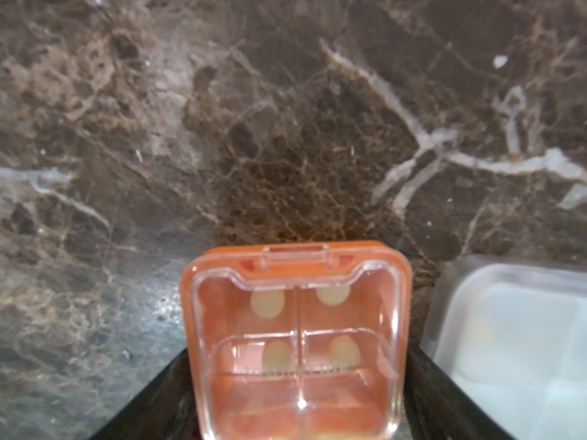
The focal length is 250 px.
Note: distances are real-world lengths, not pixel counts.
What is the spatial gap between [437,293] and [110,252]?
0.398 feet

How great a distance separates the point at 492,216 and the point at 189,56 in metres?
0.114

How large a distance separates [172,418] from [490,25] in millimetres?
150

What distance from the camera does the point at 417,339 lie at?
9.9cm

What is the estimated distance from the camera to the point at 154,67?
0.246ft

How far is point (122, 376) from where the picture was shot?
100 millimetres

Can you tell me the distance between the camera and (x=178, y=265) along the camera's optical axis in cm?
9.0

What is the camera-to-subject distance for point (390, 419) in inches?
3.35

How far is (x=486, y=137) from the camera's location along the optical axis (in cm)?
8.2

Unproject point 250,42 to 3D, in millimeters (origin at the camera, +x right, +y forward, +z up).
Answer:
(-13, 74, 50)

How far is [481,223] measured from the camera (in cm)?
8.9

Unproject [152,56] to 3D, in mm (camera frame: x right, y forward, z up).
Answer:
(-42, 74, 45)

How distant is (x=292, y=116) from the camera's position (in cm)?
7.9

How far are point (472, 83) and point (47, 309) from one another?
0.165 m

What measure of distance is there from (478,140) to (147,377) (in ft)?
0.486

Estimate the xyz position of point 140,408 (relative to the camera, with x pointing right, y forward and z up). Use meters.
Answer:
(-0.040, 0.066, -0.046)

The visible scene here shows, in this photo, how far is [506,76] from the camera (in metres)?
0.077
